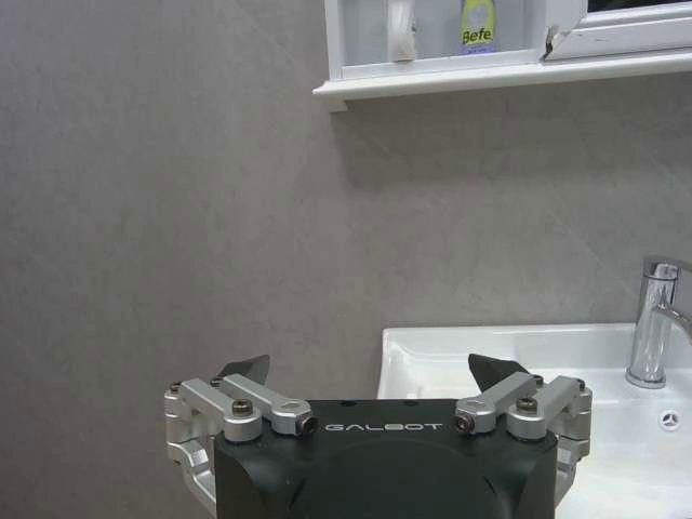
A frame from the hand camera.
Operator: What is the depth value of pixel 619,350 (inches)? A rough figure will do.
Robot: That's 26 in.
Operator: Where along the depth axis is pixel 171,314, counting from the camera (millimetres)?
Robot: Pixel 171,314 sits about 793 mm away.
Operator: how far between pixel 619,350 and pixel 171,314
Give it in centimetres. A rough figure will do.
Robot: Approximately 78 cm.
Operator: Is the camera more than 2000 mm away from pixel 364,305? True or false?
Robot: false
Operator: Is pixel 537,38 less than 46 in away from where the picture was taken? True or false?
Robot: true
